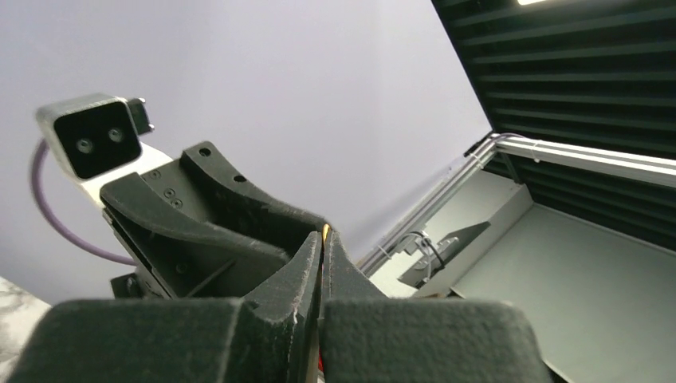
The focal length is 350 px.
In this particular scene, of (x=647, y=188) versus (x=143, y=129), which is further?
(x=647, y=188)

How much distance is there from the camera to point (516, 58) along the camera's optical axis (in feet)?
7.670

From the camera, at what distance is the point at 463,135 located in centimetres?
85.3

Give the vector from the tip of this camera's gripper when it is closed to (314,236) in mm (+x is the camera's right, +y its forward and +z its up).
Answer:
(-3, -15, 3)

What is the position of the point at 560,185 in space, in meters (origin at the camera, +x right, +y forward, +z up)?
(1.811, 2.837, 0.083)

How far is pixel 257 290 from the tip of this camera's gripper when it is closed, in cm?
6.6

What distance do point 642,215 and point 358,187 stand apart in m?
2.723

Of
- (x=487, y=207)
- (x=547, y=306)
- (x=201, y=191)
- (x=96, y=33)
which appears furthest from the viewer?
(x=487, y=207)

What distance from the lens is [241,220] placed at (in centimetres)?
20.7

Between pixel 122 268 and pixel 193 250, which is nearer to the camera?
pixel 193 250

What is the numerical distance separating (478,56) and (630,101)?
1038mm

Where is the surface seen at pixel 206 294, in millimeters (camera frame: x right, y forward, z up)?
(-77, 197, -57)

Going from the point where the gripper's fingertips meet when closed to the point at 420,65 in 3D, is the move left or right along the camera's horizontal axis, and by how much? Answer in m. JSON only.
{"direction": "right", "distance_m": 0.181}

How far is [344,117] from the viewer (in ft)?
2.414

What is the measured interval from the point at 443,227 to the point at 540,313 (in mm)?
1079

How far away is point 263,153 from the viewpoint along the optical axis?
2.302 feet

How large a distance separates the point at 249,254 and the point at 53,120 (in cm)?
13.5

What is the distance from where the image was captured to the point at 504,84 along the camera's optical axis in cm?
264.0

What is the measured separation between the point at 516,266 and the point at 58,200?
3.206 m

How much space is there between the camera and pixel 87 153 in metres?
0.203

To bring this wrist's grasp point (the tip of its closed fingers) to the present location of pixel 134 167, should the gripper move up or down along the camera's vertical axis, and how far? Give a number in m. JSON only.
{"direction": "up", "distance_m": 0.037}

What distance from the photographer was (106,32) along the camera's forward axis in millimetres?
562

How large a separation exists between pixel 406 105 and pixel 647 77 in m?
1.824

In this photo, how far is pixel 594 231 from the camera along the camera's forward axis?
9.245ft

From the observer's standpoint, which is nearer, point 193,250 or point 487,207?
point 193,250

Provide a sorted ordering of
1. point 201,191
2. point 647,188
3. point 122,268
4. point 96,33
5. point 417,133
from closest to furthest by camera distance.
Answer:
point 201,191, point 96,33, point 122,268, point 417,133, point 647,188

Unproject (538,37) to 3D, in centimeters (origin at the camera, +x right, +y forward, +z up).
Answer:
(123.3, 213.7, 99.0)
